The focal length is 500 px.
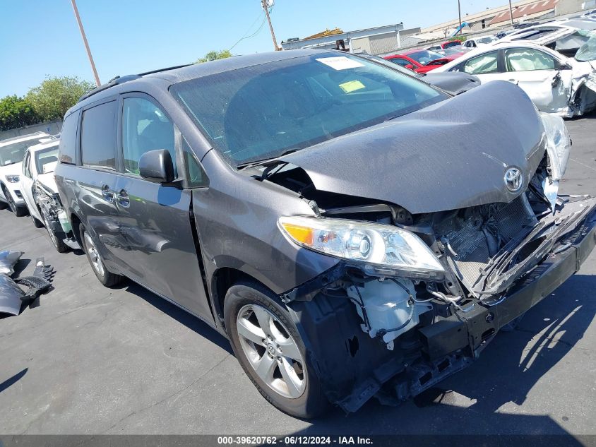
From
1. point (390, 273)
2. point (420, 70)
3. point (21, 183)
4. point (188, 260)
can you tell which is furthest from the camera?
point (420, 70)

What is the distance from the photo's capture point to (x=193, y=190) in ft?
9.68

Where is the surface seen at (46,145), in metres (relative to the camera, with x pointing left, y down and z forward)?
(4.67, -1.46, 9.34)

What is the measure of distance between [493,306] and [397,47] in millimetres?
58573

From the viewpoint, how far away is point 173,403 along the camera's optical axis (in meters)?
3.32

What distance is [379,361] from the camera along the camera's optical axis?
243 cm

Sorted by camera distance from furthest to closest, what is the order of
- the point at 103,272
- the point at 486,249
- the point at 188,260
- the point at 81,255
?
the point at 81,255, the point at 103,272, the point at 188,260, the point at 486,249

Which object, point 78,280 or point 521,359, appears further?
point 78,280

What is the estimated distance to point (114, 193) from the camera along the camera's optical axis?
12.7 feet

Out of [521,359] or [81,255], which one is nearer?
[521,359]

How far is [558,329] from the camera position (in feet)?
10.3

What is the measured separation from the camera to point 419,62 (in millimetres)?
18669

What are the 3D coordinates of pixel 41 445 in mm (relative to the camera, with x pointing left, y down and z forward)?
(1628, 1406, 3183)

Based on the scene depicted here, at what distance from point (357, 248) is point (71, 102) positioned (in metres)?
55.7

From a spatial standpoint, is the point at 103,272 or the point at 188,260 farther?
the point at 103,272

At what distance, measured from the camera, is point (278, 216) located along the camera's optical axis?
2.41 metres

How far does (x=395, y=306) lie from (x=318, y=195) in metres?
0.66

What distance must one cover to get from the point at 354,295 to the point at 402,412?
877mm

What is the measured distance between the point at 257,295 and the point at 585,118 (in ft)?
28.6

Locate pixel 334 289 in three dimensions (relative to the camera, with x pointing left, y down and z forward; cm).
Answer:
(-17, 31, 236)

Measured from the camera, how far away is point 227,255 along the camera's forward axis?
2.70 metres

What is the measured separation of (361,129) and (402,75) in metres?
1.18

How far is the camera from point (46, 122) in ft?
164
